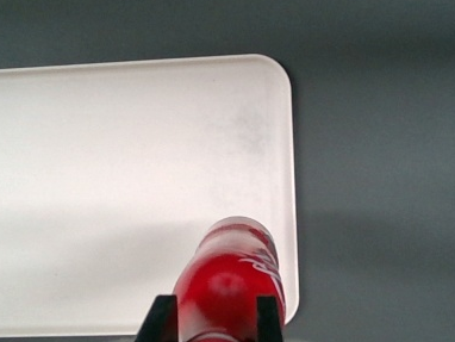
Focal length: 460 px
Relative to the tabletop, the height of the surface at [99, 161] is 0 cm.
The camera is 44 cm above the tabletop.
